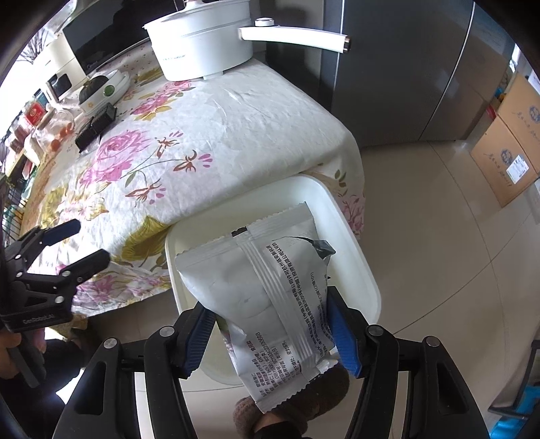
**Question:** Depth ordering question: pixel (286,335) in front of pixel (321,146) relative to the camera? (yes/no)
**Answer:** Yes.

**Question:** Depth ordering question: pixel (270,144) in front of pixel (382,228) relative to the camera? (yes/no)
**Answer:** Yes.

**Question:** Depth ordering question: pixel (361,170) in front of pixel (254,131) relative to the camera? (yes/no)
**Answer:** No.

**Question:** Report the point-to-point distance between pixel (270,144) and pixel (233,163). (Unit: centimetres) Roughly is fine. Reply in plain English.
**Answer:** Estimated: 5 cm.

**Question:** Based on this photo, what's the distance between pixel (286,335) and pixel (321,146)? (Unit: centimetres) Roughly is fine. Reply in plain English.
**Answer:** Approximately 21 cm.

